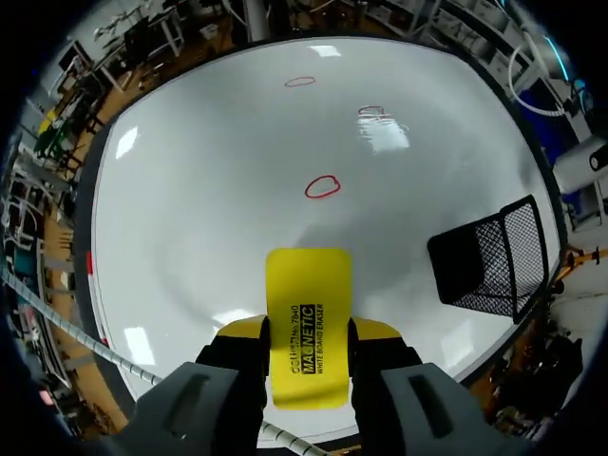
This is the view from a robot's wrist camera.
(1) Camera-to-flat yellow plastic eraser near (306, 303) range? Round it.
Solution: 10 centimetres.
(2) Looking at this photo, what's the depth of pixel (332, 141)? Round it.
Solution: 19 centimetres.
(3) How much distance separates the camera from pixel (414, 175)? Round it.
Solution: 19 centimetres.
(4) what depth is pixel (381, 162) at
Round it.
Solution: 19 centimetres.
(5) Which is farther away in this picture, pixel (369, 315) or pixel (322, 113)?
Solution: Pixel (322, 113).
(6) How long would a straight line from pixel (381, 162) to pixel (414, 175) be? Round it.
Solution: 4 centimetres.
(7) How far is pixel (322, 113) away from the flat yellow plastic eraser near (306, 303)? Round it.
Solution: 20 centimetres.
